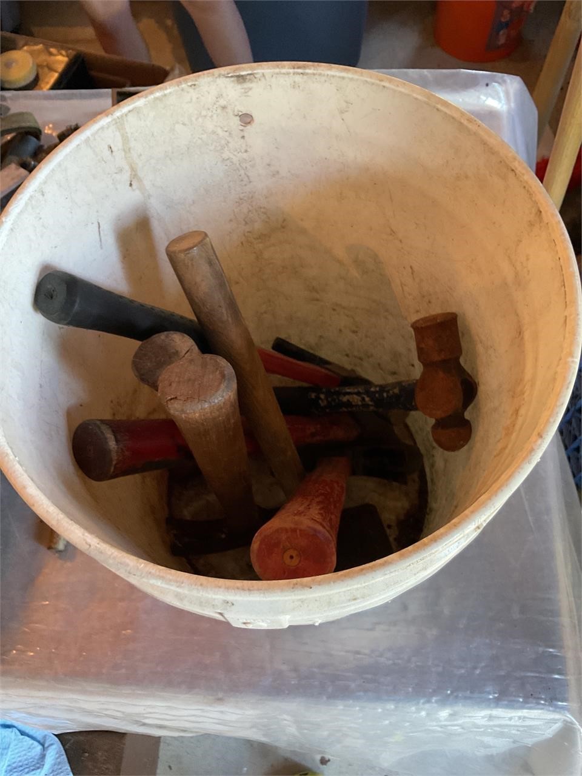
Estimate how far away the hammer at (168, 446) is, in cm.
51.9
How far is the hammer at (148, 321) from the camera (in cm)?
49.2
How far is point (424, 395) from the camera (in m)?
0.548
